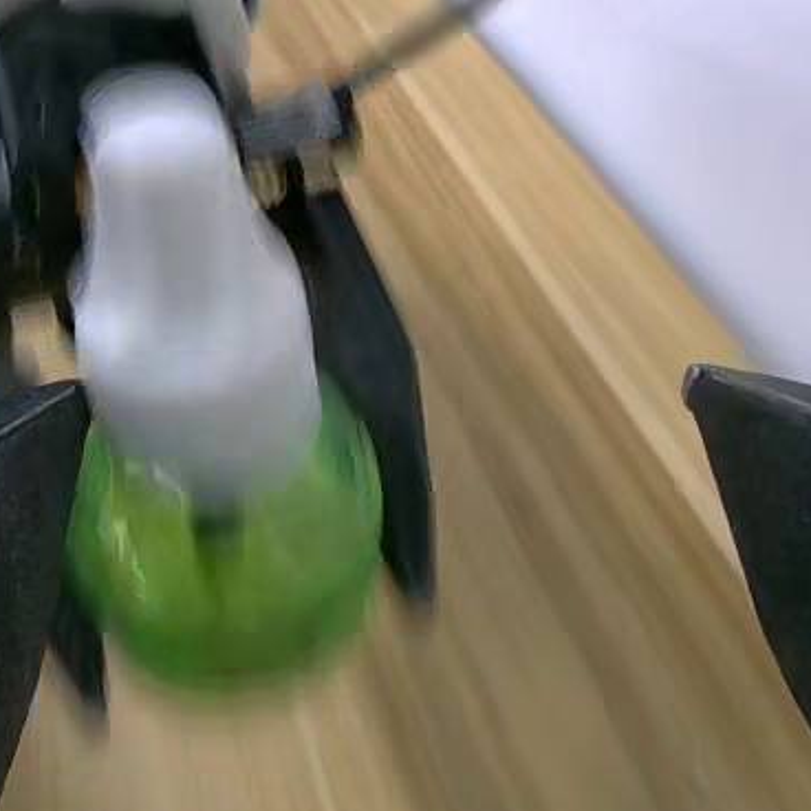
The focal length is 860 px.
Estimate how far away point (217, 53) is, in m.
0.16
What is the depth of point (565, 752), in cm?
25.6
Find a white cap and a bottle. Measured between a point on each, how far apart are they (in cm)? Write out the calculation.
White cap: pixel (197, 364), depth ~ 10.4 cm
Bottle: pixel (225, 514), depth ~ 11.2 cm
Offset in the image plane ~ 2.0 cm
Depth offset = 11.2 - 10.4 = 0.8 cm
Distance = sqrt(offset in the image plane**2 + depth offset**2) = sqrt(2.0**2 + 0.8**2) = 2.2 cm
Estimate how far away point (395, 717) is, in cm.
26.7
